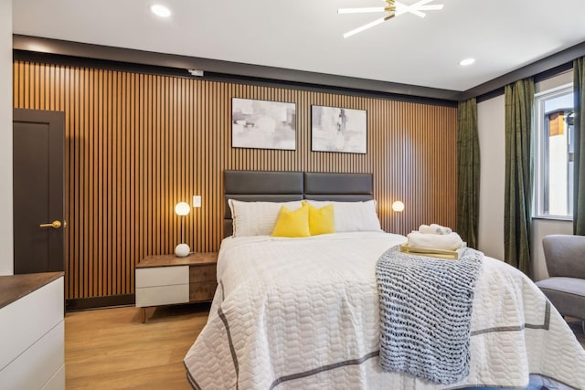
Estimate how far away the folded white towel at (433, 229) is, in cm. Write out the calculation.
Edge pixels: (418, 228), (452, 230)
Actual span ≈ 26.1 cm
Span in the image = √((452 − 418)² + (230 − 228)²) = 34 px
Focal length ≈ 270 px
Depth = focal length × actual span / span in the image = 270 × 26.1 / 34 = 207.3 cm
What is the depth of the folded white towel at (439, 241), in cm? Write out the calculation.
Edge pixels: (407, 241), (463, 241)
Actual span ≈ 38.4 cm
Span in the image = 463 − 407 = 56 px
Depth = focal length × actual span / span in the image = 270 × 38.4 / 56 = 185.1 cm
